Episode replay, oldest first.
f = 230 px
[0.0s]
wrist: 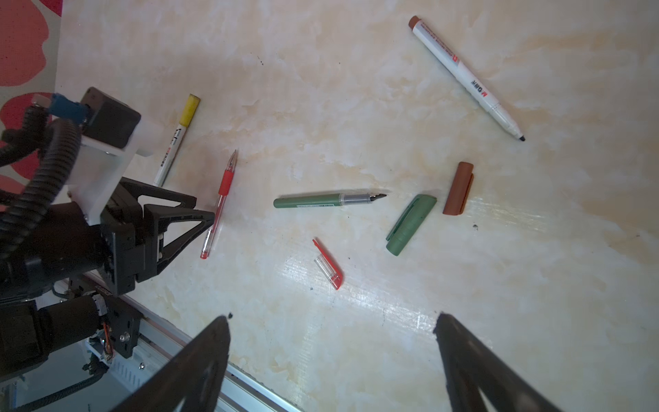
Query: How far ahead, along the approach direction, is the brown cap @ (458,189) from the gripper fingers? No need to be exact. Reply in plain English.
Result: To be level with the brown cap @ (458,189), the gripper must still advance 4 in.
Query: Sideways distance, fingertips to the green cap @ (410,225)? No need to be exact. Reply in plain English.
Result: To line the gripper up with the green cap @ (410,225), it needs to move 3 in to the right.
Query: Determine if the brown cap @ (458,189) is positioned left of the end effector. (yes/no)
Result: No.
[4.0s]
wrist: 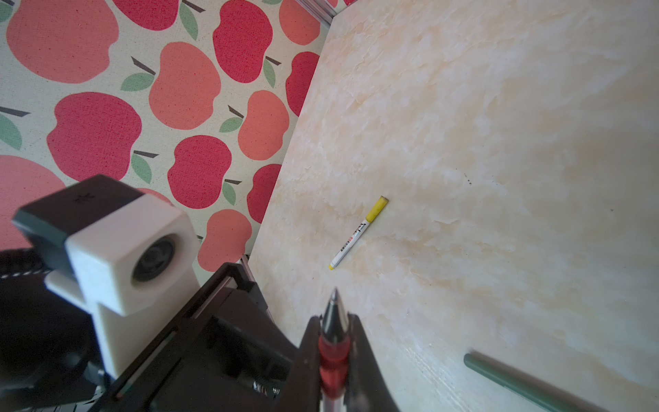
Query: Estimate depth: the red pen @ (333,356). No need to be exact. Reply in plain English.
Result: The camera sees the red pen @ (333,356) at a depth of 3 in.
